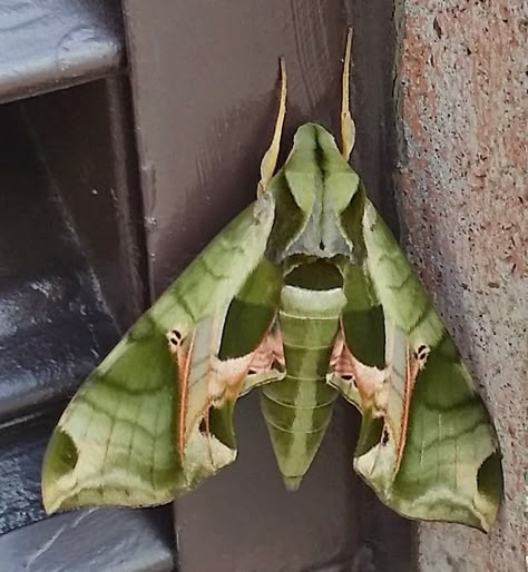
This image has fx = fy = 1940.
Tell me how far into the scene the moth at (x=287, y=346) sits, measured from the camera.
24.6 cm.
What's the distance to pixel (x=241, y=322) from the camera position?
24.5 cm.
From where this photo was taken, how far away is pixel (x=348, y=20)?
24.6 cm.
